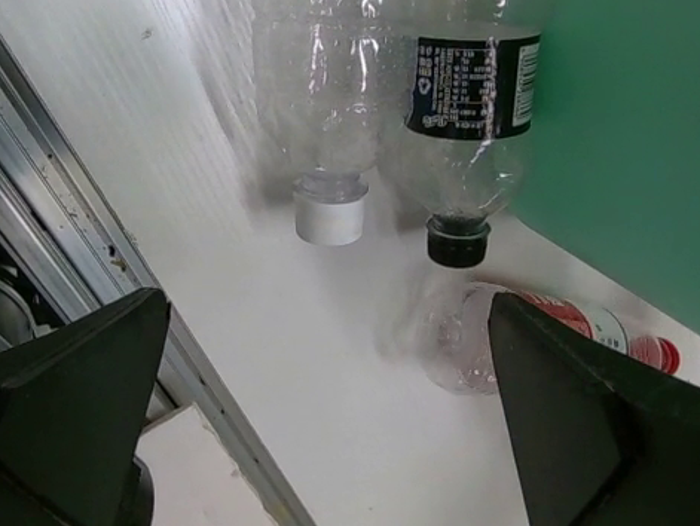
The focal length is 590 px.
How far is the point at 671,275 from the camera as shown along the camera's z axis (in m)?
0.23

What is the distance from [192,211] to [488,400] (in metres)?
0.26

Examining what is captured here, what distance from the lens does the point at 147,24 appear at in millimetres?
216

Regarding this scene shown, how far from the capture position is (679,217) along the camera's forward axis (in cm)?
21.4

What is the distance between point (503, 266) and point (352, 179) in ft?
0.53

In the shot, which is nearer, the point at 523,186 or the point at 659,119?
the point at 659,119

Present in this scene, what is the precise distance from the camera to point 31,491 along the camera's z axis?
0.298 ft

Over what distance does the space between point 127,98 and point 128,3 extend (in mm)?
35

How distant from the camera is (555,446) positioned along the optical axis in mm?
104

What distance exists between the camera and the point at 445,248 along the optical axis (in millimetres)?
288

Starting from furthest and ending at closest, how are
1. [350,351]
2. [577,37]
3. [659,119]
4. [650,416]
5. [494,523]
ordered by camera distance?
[494,523], [350,351], [577,37], [659,119], [650,416]

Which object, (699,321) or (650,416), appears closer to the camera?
(650,416)

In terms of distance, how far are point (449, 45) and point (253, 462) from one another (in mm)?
247

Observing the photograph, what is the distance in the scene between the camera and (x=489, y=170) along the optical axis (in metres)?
0.26

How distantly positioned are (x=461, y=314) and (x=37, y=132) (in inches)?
9.96

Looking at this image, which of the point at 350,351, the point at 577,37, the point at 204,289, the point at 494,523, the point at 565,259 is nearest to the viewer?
the point at 577,37

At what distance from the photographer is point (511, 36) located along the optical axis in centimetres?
22.9

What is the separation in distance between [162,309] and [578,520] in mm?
108

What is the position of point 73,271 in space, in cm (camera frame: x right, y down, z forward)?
(-11.6, 0.3, 24.4)

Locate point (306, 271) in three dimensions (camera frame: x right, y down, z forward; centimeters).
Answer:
(-2.2, 0.4, 29.8)

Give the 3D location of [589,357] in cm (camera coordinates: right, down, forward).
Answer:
(4.0, 1.6, 9.8)

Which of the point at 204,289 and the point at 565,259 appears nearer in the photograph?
the point at 204,289

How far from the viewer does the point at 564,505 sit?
10.0 centimetres
